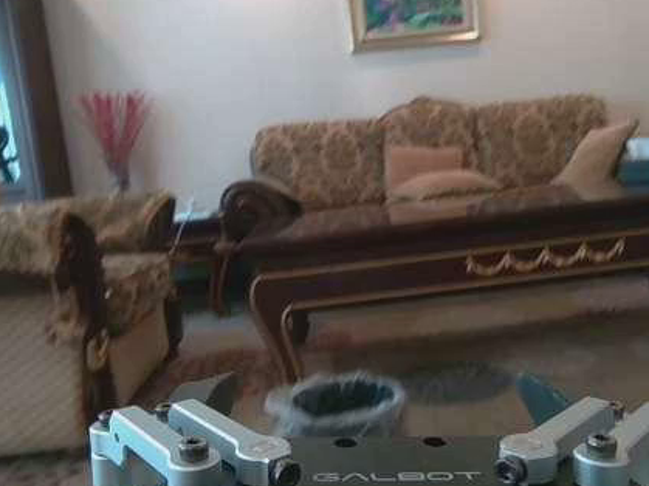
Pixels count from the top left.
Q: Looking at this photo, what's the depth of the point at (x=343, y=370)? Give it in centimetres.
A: 209.2
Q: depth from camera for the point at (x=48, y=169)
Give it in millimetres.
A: 3582
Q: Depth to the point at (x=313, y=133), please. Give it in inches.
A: 141.4
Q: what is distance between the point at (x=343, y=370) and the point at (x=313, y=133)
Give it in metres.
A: 1.853
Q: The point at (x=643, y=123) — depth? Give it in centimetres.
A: 381.5
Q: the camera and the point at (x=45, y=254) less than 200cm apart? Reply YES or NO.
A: YES.
